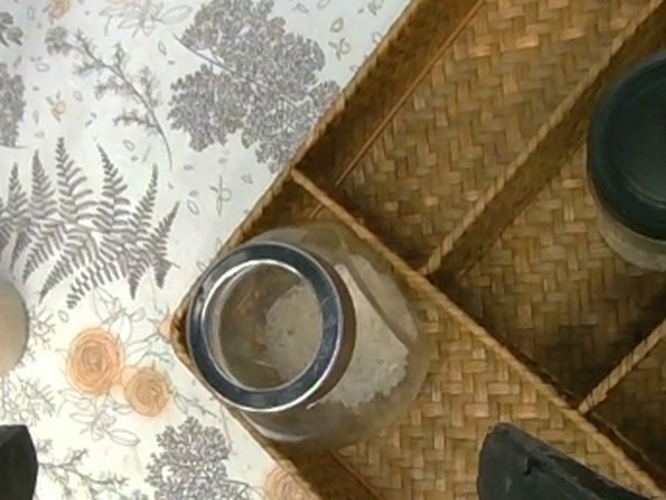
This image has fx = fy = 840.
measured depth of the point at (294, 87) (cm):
46.0
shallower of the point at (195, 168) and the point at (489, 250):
point at (489, 250)
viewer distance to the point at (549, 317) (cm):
39.7
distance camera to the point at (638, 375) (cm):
38.2
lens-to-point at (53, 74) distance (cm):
51.7
